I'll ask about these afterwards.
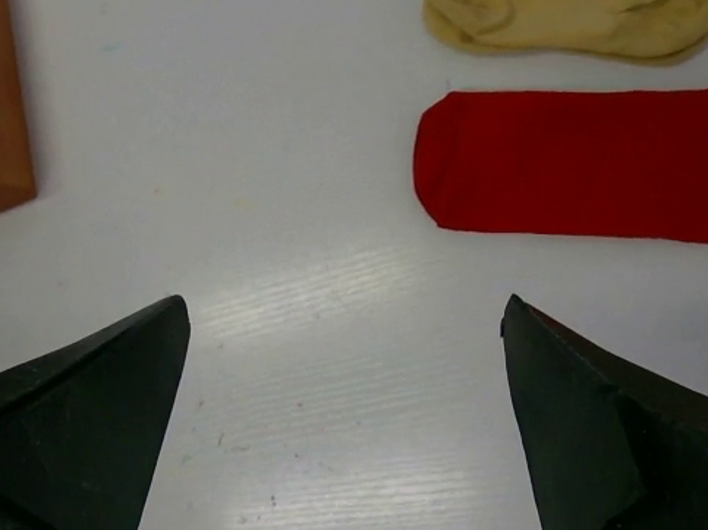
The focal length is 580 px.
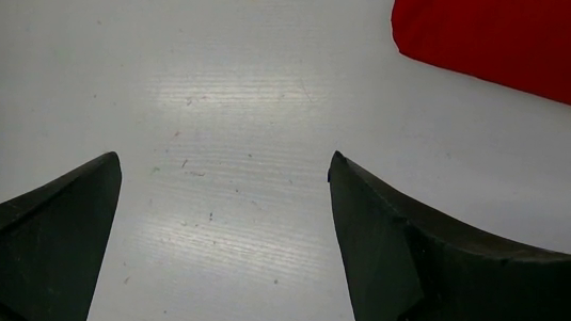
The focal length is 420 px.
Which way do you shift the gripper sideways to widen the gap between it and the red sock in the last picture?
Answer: Left.
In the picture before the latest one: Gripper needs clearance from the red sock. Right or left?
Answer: Left.
